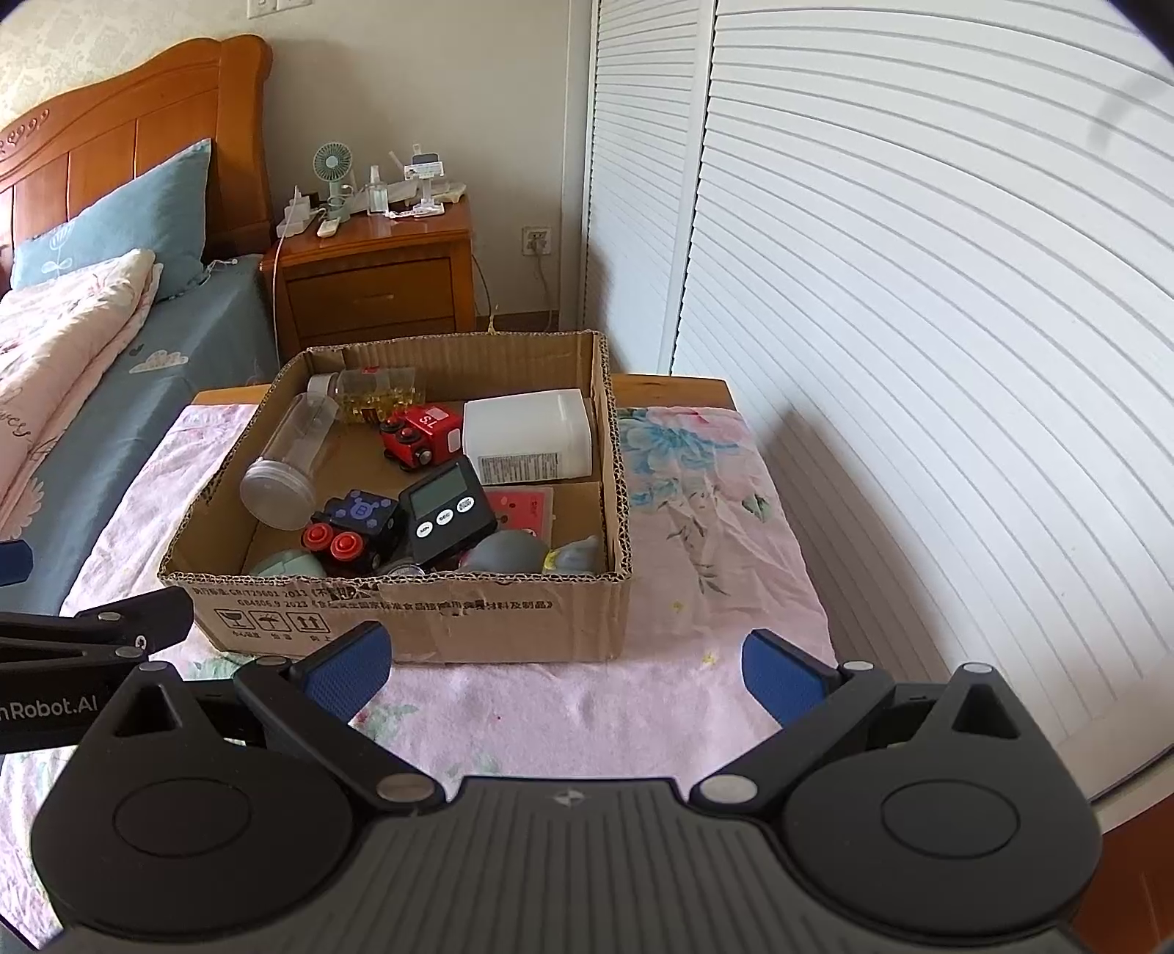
If the length of the white plastic container at 519,439 is found by multiplying the length of the cardboard box at 438,617 by some factor, would a factor smaller than 1 be wrong?

No

If you moved each item into the custom-cut foam slot meant for the other, which would refuse to go in, the cardboard box at 438,617 or the black digital timer?

The cardboard box

